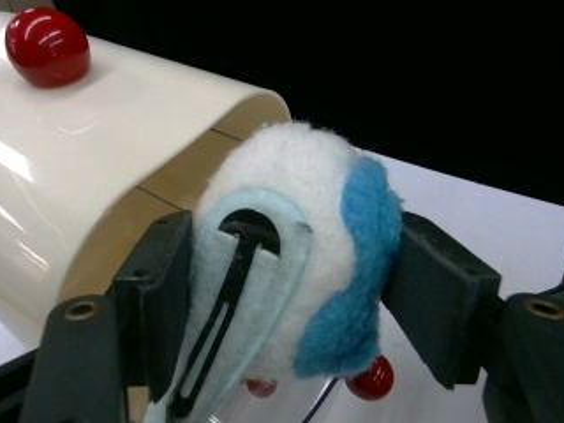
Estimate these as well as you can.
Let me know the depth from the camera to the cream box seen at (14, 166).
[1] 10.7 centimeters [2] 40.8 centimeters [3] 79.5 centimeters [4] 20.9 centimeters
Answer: 1
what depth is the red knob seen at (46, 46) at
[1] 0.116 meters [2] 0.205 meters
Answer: 1
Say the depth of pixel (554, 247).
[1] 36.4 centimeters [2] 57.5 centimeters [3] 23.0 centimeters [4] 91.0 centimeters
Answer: 1
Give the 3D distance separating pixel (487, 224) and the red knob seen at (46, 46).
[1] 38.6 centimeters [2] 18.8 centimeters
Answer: 1
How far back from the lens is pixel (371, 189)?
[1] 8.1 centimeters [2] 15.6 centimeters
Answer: 1
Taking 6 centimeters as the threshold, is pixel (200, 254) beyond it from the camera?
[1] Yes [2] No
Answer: 1
